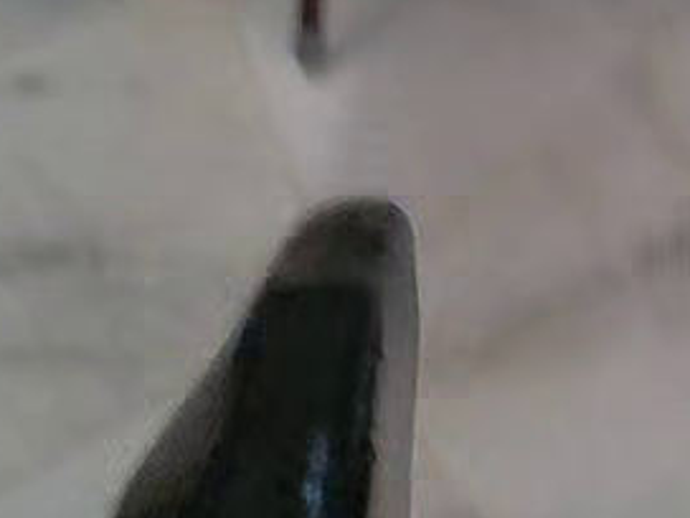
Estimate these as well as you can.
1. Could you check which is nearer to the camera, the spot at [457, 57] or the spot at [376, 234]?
The spot at [376, 234] is in front.
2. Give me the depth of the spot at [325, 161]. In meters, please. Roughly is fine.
Somewhere near 0.88 metres.
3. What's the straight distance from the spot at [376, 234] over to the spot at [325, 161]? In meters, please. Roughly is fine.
Best guess: 0.80 metres.
